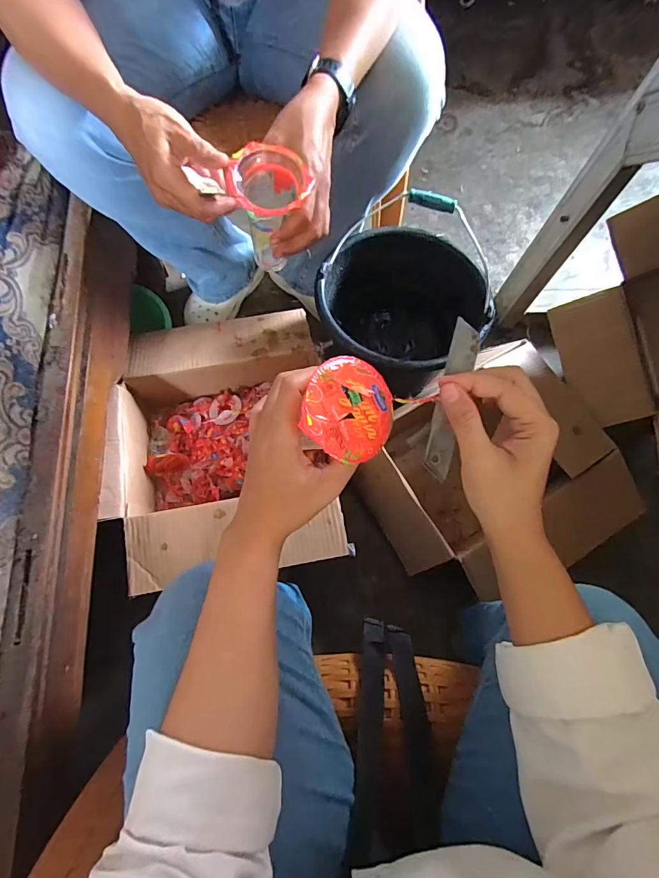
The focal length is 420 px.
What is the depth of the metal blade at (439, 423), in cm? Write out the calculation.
Edges: (470, 325), (433, 476)
True size ≈ 10.3 cm
Apparent size = √((470 − 433)² + (476 − 325)²) = 155 px
Distance = focal length × true size / apparent size = 420 × 10.3 / 155 = 27.9 cm
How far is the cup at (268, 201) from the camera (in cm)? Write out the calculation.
Edges: (268, 144), (268, 273)
True size ≈ 13.6 cm
Apparent size = 273 − 144 = 129 px
Distance = focal length × true size / apparent size = 420 × 13.6 / 129 = 44.3 cm
